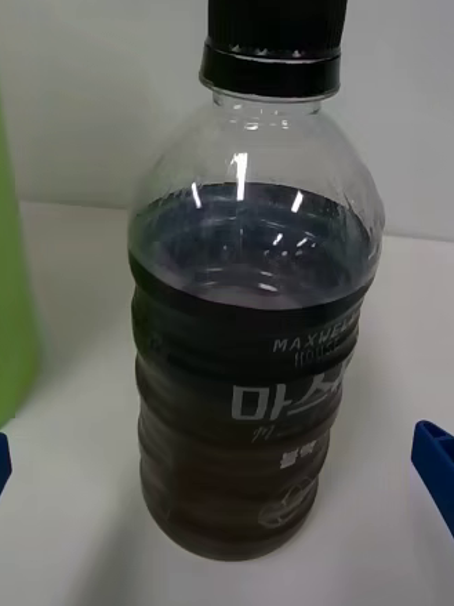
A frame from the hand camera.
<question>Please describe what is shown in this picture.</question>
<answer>A clear plastic bottle of dark liquid with a black cap stands on a white surface, with a green object partly visible at the left and blue gripper tips at the sides.</answer>
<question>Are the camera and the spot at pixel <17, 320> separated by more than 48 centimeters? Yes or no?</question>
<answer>no</answer>
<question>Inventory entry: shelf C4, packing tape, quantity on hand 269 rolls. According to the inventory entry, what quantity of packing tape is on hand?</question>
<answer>The quantity of packing tape on hand is 269 rolls.</answer>
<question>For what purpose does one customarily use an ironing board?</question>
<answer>An ironing board provides a flat, padded surface on which to press clothes.</answer>
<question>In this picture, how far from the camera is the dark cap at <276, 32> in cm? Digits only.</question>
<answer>11.1</answer>
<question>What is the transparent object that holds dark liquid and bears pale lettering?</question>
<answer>A plastic drink bottle</answer>
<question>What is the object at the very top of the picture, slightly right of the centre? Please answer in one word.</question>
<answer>Cap</answer>
